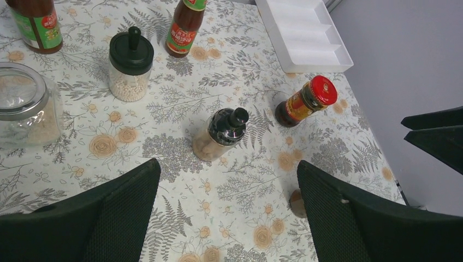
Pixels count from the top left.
The maximum extent of the red-lidded jar seen at (317, 95) is roughly six inches.
The real width of the red-lidded jar seen at (317, 95) is roughly two inches.
The black-lidded jar seen at (130, 47) measures two inches across.
In this image, the depth of the red-lidded jar seen at (317, 95) is roughly eighteen inches.
Between the white compartmented tray and the black-lidded jar seen at (130, 47), the nearer to the camera turns out to be the black-lidded jar.
